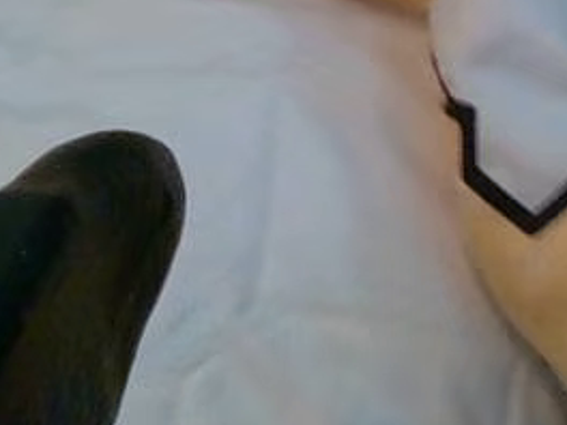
From the camera's viewpoint, is pixel (497, 101) closer in than pixel (89, 423)?
no
Pixel (512, 245) further away than pixel (33, 305)?
yes
What's the range from the camera to pixel (127, 350)? Roughly is fine.
94 millimetres
In this picture, how far from the camera is pixel (108, 320)? Roughly is fine.
85 millimetres
Quick one: depth of pixel (254, 340)? Roughly is fine.
289 millimetres
